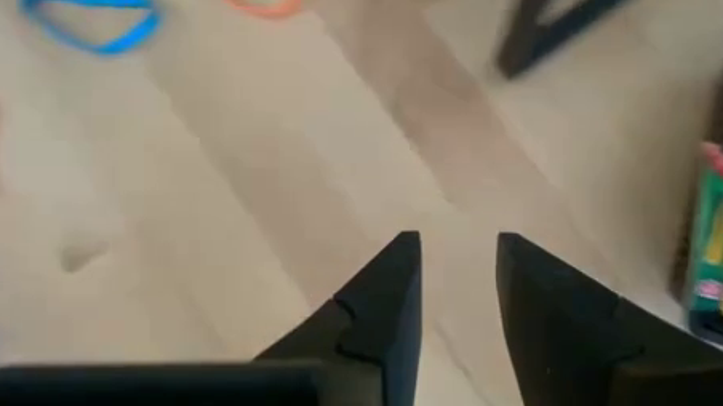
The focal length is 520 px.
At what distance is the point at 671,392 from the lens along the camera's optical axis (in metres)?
0.05

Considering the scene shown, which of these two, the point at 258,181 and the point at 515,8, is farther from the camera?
the point at 258,181

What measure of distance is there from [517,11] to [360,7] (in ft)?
0.35

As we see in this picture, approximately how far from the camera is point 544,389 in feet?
0.26

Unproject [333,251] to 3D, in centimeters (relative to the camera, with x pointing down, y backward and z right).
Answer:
(2.5, -28.0, -1.4)

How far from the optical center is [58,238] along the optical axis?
296 mm

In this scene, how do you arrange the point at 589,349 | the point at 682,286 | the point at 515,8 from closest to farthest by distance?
the point at 589,349, the point at 515,8, the point at 682,286

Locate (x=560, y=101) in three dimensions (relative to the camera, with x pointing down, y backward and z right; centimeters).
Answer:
(-5.5, -27.0, 10.8)

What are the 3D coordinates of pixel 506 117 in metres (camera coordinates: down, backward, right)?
(-0.046, -0.273, 0.079)

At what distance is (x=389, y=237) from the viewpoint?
0.911 ft

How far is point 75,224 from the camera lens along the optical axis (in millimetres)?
296

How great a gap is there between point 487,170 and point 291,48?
0.413 feet

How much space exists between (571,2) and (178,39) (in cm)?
22.0

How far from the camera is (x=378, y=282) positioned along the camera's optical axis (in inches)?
3.20

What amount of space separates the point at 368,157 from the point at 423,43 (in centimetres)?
7.0

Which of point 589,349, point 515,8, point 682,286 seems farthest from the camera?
point 682,286

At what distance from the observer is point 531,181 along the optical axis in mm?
270

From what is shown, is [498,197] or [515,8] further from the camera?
[498,197]

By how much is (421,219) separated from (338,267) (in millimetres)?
50

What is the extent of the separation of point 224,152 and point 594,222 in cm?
20.1

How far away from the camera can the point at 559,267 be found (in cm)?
8.5

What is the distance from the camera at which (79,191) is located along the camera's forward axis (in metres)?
0.30

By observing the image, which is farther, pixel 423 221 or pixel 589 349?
pixel 423 221
